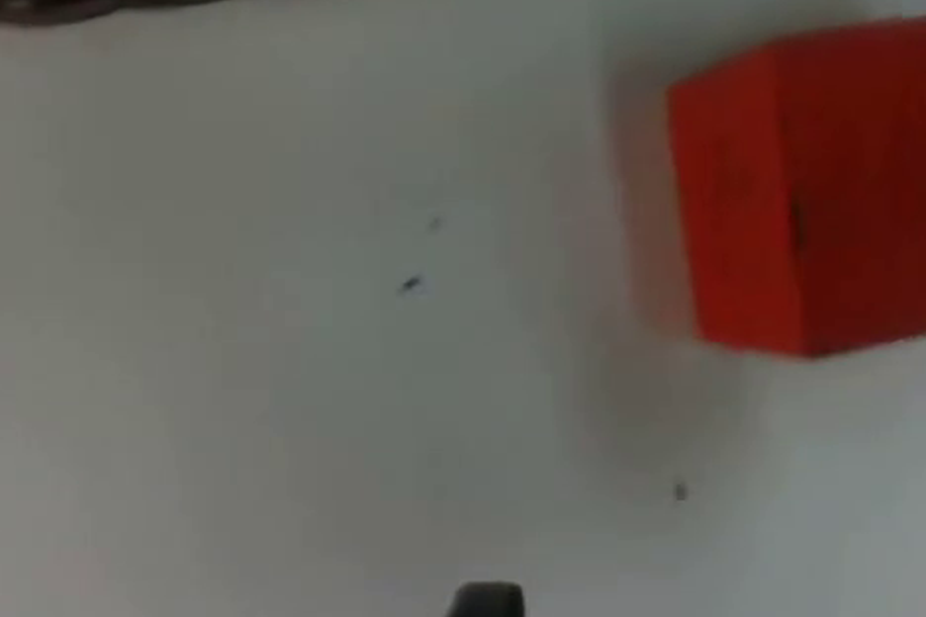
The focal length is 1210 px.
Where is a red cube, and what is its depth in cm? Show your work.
Position in the image: (873, 173)
Edge pixels: (853, 28), (896, 339)
Apparent span = √((896 - 853)² + (339 - 28)²) = 314 px
Physical span ≈ 4.9 cm
Depth = focal length · physical span / apparent span = 1210 · 4.9 / 314 = 18.9 cm
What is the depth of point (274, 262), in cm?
21.8
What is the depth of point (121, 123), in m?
0.21
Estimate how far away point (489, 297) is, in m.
0.23
